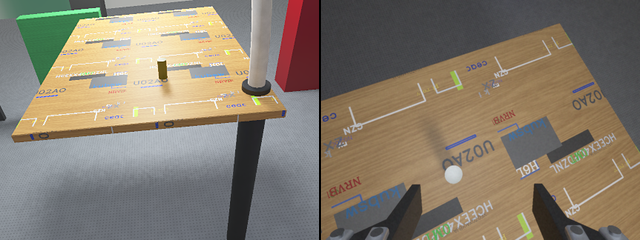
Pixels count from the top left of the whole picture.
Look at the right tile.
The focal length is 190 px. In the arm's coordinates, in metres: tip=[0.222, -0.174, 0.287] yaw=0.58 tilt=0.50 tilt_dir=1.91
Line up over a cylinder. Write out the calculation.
Cylinder: pixel (453, 174)
Spot straight below the gripper: (460, 179)
Error right in the image ≈ -0.013 m
Error up in the image ≈ 0.008 m
Image right, in the arm's axes = (cos(yaw), sin(yaw)) = (cos(0.58), sin(0.58)) = (0.836, 0.548)
Image up, in the arm's axes = (-sin(yaw), cos(yaw)) = (-0.548, 0.836)
Move = error right * image right + error up * image up = -0.013 * (0.836, 0.548) + 0.008 * (-0.548, 0.836) = (-0.015, 0.000) m
Target = tip + move = (0.222, -0.174) + (-0.015, 0.000) = (0.207, -0.174) m
Distance to move = sqrt((-0.015)^2 + 0.000^2) = 0.015 m
Lined up already (within 0.02 m)? 0.015 < 0.02, so yes
